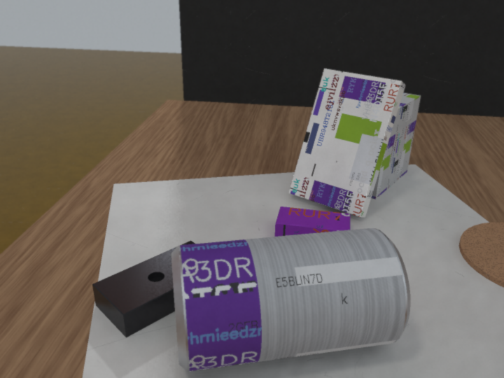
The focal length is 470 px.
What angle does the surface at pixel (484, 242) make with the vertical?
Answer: 90°.
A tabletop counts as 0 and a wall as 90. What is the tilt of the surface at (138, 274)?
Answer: 0°.
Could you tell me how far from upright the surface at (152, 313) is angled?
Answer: 0°.
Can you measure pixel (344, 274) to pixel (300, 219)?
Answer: 14.2 cm.
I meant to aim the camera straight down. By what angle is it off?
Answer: 64°.
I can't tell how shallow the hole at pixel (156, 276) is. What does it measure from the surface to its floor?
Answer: 0.4 cm.
